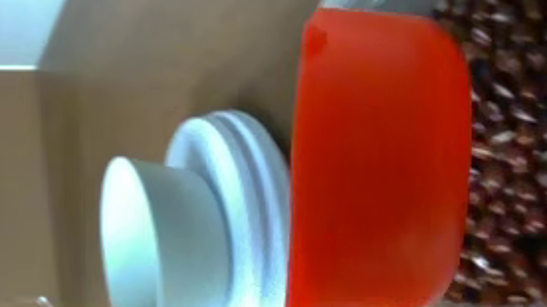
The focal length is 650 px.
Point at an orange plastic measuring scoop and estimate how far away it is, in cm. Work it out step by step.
Location: (383, 121)
Endpoints: (291, 218), (463, 229)
Apparent size = sqrt((463 - 291)**2 + (229 - 218)**2) = 172 px
Actual size ~ 2.7 cm
Depth = focal length * actual size / apparent size = 650 * 2.7 / 172 = 10.2 cm
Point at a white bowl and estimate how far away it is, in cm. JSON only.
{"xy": [163, 226], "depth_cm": 33.6}
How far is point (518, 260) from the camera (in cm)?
17.5
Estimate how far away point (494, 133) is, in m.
0.180
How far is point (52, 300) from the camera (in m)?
1.134
